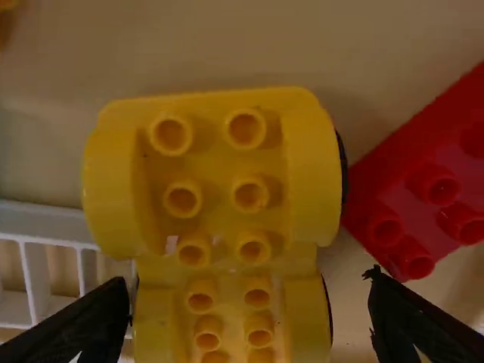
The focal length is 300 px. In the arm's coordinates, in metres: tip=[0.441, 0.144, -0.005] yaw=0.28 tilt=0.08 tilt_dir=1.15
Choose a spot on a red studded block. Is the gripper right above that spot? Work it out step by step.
Red studded block: pixel (430, 185)
Where the gripper would land: (250, 291)
Offset right in the picture ≈ 0.045 m
Offset up in the picture ≈ 0.039 m
Picture right, in the arm's axes = (cos(yaw), sin(yaw)) = (cos(0.28), sin(0.28)) = (0.961, 0.276)
Picture up, in the arm's axes = (-sin(yaw), cos(yaw)) = (-0.276, 0.961)
Move = offset right × picture right + offset up × picture up = 0.045 × (0.961, 0.276) + 0.039 × (-0.276, 0.961) = (0.032, 0.050) m
Goal = tip + move = (0.441, 0.144) + (0.032, 0.050) = (0.473, 0.194) m
Distance to move = √(0.032² + 0.050²) = 0.059 m
Lined up (within 0.02 m)? 0.059 ≥ 0.02, so no
